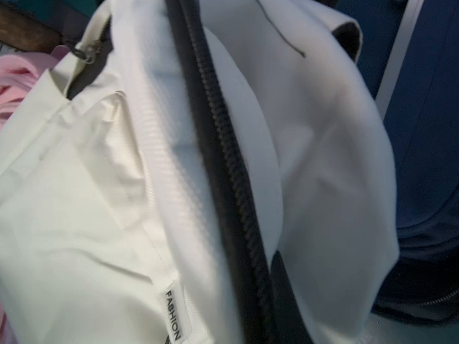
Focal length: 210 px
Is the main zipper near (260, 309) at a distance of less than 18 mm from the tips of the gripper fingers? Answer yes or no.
no
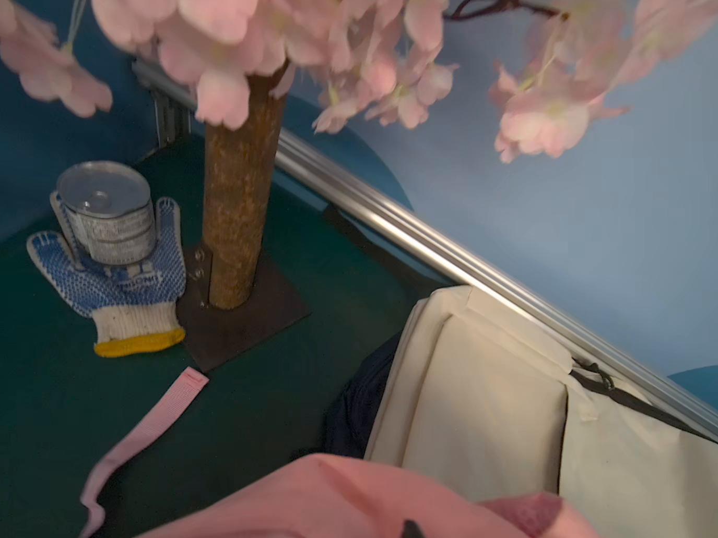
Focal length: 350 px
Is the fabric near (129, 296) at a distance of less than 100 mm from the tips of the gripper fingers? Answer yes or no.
no
